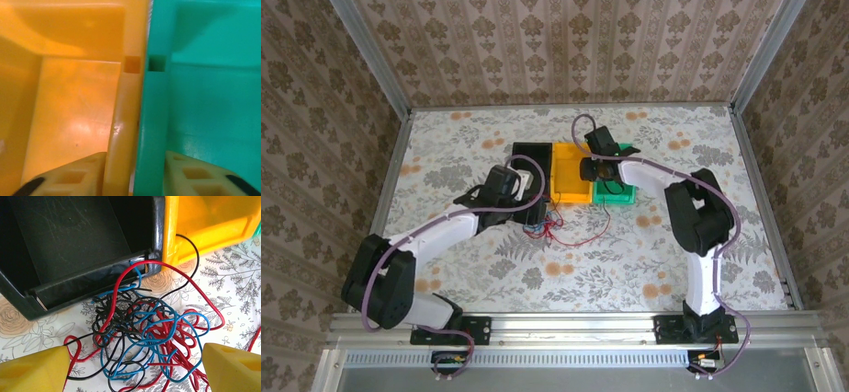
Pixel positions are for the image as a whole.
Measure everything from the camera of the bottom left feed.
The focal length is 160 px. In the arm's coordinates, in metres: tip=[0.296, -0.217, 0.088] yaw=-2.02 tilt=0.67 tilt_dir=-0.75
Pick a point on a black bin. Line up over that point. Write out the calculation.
Black bin: at (74, 241)
Going straight down, the gripper lands at: (119, 341)
Gap right in the image ≈ -0.048 m
Gap up in the image ≈ 0.104 m
Image right, in the arm's axes = (cos(yaw), sin(yaw)) = (cos(-2.02), sin(-2.02)) = (-0.434, -0.901)
Image up, in the arm's axes = (-sin(yaw), cos(yaw)) = (0.901, -0.434)
Move = gap right * image right + gap up * image up = -0.048 * (-0.434, -0.901) + 0.104 * (0.901, -0.434) = (0.115, -0.002) m
Goal = tip + move = (0.296, -0.217) + (0.115, -0.002) = (0.411, -0.219) m
Length of the move = sqrt(0.115^2 + (-0.002)^2) = 0.115 m
Lined up before the move (within 0.02 m)? 0.115 >= 0.02, so no
